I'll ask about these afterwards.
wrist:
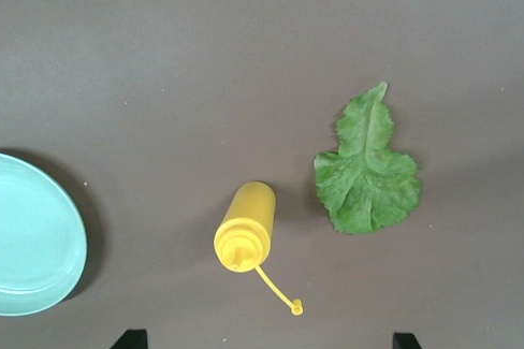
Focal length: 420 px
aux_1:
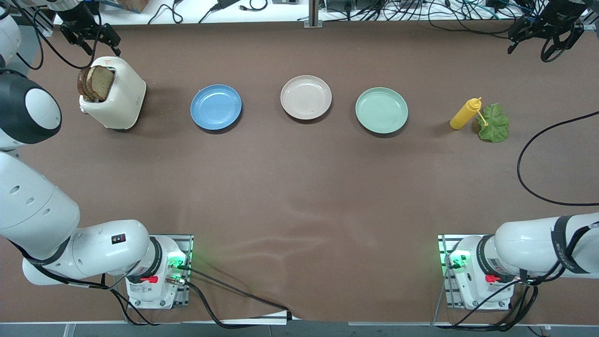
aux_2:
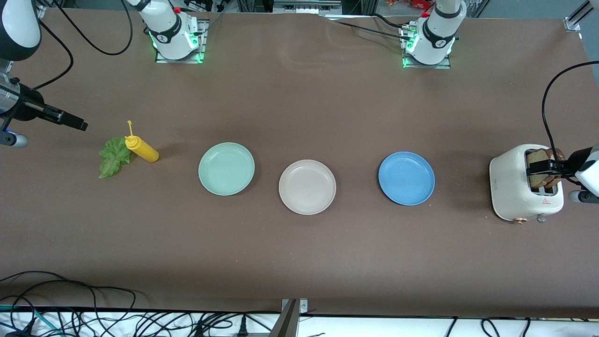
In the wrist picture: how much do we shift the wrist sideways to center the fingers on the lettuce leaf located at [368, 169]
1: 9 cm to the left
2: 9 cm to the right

2

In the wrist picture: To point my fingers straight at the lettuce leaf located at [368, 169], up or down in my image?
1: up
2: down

1

